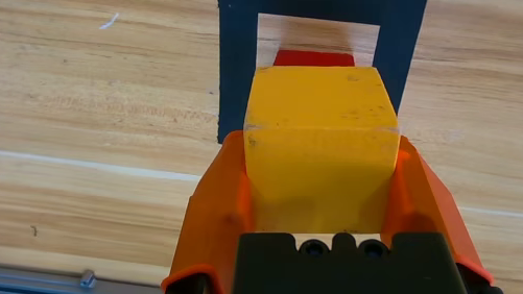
Could a parallel gripper set to 2 centimeters close around the yellow cube? Format: JSON

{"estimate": false}

